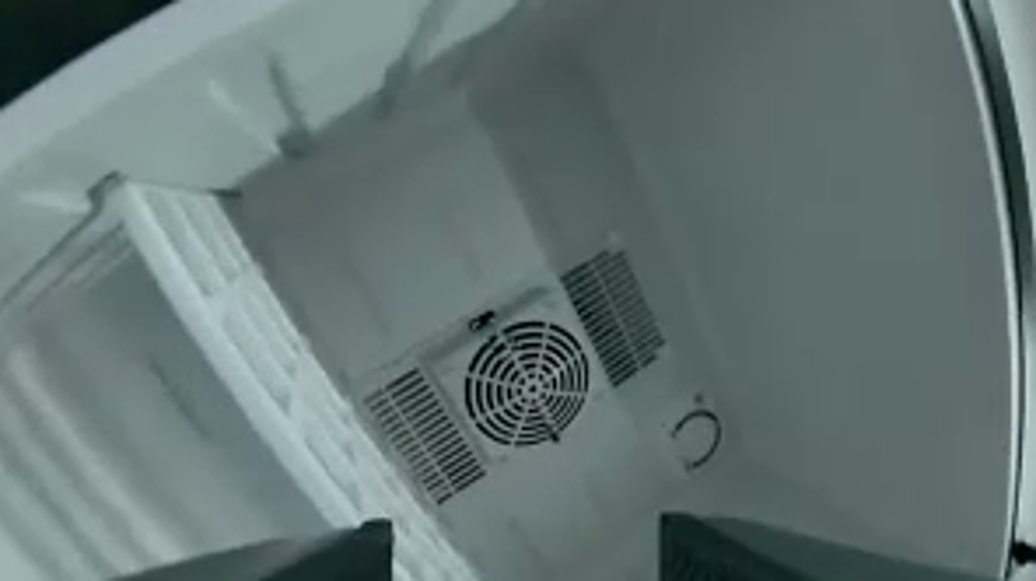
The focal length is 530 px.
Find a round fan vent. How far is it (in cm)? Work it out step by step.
Position in the image: (526, 390)
Opposite edges: (463, 383), (589, 383)
Size in the image = 589 - 463 = 126 px
Real size ≈ 8.3 cm
Depth = focal length * real size / size in the image = 530 * 8.3 / 126 = 34.9 cm
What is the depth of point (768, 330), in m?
0.31
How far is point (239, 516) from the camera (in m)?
0.28
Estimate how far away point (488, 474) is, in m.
0.33
